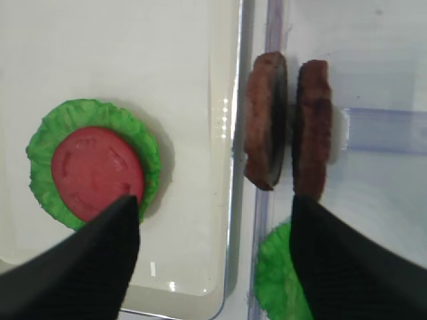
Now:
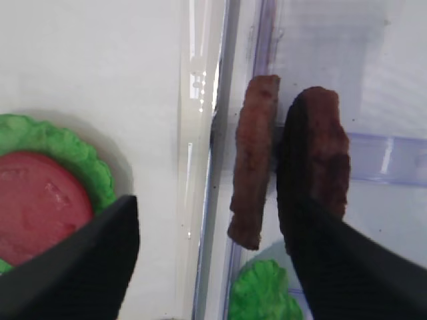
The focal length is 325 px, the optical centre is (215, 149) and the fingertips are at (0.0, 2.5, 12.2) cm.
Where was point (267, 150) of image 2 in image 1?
[267, 100]
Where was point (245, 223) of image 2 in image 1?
[255, 160]
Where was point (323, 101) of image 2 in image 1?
[314, 66]
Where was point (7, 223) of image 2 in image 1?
[79, 184]
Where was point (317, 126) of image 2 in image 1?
[306, 82]
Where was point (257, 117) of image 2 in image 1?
[260, 76]
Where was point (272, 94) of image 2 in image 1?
[273, 62]
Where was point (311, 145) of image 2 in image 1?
[302, 95]
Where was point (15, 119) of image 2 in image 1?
[86, 102]
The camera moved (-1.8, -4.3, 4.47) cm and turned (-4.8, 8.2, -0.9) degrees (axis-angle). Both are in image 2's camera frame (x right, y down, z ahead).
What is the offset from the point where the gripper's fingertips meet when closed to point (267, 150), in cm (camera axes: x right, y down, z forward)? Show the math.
In image 1: (267, 100)
Lens distortion: small
Without the rotation = (267, 100) rotated by (4.8, -8.2, 0.9) degrees = (221, 73)
Parallax in y = 73 - 150 = -77 px
Pixels from centre = 73 - 149 = -76 px
Depth = (focal length × move down - pixels from centre × move ahead) / parallax = (325 × (-4.3) - (-76) × 4.47) / (-77) = (-1397.5 - (-339.72)) / (-77) = -1057.78 / (-77) = 13.7 cm
Right of the camera = (x - centre x) × depth / focal length = (267 - 215) × 13.7 / 325 = 2.2 cm
Down from the camera = (y - centre y) × depth / focal length = (150 - 149) × 13.7 / 325 = 0.0 cm
From the fingertips = (right, down, depth) - fingertips = (2.2, 0.0, 13.7) - (0.0, 2.5, 12.2) = (2.2, -2.5, 1.5) cm
Between the fingers? no
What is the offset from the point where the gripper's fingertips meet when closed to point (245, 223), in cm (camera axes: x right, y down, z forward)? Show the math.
In image 1: (255, 160)
Lens distortion: small
Without the rotation = (255, 160) rotated by (4.8, -8.2, 0.9) degrees = (208, 133)
Parallax in y = 133 - 223 = -90 px
Pixels from centre = 133 - 149 = -16 px
Depth = (focal length × move down - pixels from centre × move ahead) / parallax = (325 × (-4.3) - (-16) × 4.47) / (-90) = (-1397.5 - (-71.52)) / (-90) = -1325.98 / (-90) = 14.7 cm
Right of the camera = (x - centre x) × depth / focal length = (245 - 215) × 14.7 / 325 = 1.4 cm
Down from the camera = (y - centre y) × depth / focal length = (223 - 149) × 14.7 / 325 = 3.3 cm
From the fingertips = (right, down, depth) - fingertips = (1.4, 3.3, 14.7) - (0.0, 2.5, 12.2) = (1.4, 0.8, 2.5) cm
Between the fingers? no
